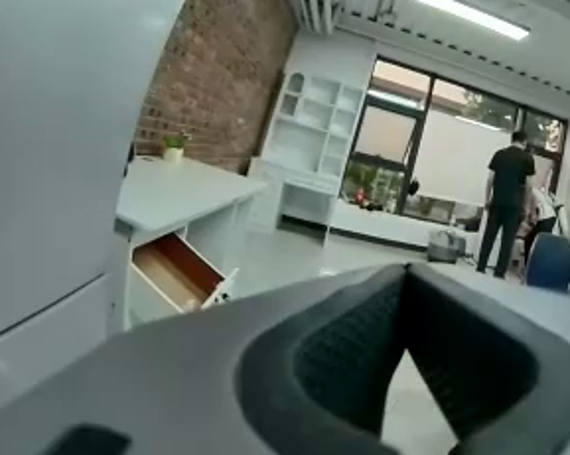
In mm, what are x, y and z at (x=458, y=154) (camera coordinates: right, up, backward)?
(2394, 929, -3640)

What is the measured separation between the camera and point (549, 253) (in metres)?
1.620

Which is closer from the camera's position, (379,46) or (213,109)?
(213,109)

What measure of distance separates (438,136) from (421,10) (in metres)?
1.808

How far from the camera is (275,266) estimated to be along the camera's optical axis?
8.535ft

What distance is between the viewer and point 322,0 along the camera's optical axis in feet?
8.279

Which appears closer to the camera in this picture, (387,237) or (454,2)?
(454,2)

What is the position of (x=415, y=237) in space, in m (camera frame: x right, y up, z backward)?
(1.644, -0.195, -3.740)

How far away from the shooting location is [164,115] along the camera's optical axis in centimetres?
164.9

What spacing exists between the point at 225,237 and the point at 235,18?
4.822 ft

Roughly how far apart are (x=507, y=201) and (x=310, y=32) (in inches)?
123.81

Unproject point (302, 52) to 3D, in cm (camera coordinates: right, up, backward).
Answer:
(10.5, 214.5, -336.3)

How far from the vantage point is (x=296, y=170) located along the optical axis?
313.0 centimetres

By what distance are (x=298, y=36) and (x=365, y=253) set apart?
2.804m

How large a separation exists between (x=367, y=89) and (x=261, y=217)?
2.173 meters

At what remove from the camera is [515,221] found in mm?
2478

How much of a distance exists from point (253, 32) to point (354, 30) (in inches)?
67.57

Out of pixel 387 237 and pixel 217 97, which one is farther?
pixel 387 237

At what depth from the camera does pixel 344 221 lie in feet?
12.638

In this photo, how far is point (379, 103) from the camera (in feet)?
12.010

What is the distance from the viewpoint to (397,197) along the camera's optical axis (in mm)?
3920

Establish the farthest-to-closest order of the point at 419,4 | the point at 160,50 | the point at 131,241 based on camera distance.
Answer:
the point at 419,4, the point at 131,241, the point at 160,50

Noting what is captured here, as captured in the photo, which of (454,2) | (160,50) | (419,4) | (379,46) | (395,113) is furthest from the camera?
(395,113)
